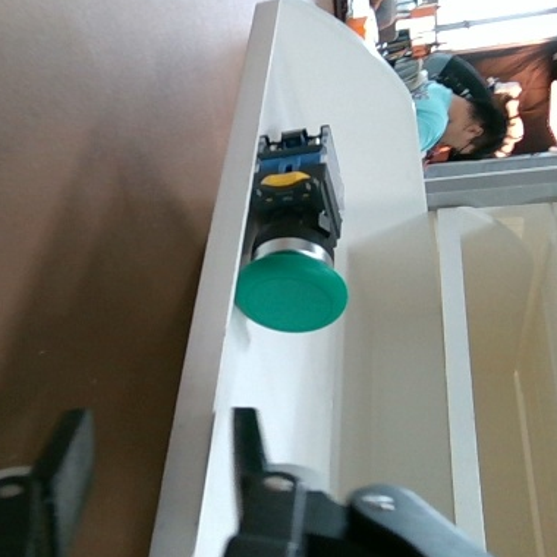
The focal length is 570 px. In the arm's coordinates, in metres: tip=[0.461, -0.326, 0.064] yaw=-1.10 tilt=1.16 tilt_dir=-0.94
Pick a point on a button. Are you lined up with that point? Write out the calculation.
Button: at (295, 245)
Spot straight below the gripper: (162, 439)
Gap right in the image ≈ 0.051 m
Gap up in the image ≈ 0.056 m
Image right, in the arm's axes = (cos(yaw), sin(yaw)) = (cos(-1.10), sin(-1.10)) = (0.454, -0.891)
Image up, in the arm's axes = (-sin(yaw), cos(yaw)) = (0.891, 0.454)
Move = gap right × image right + gap up × image up = 0.051 × (0.454, -0.891) + 0.056 × (0.891, 0.454) = (0.073, -0.020) m
New position = tip + move = (0.461, -0.326) + (0.073, -0.020) = (0.534, -0.346) m
Distance to move = √(0.073² + (-0.020)²) = 0.076 m
Lined up (within 0.02 m)? 0.076 ≥ 0.02, so no
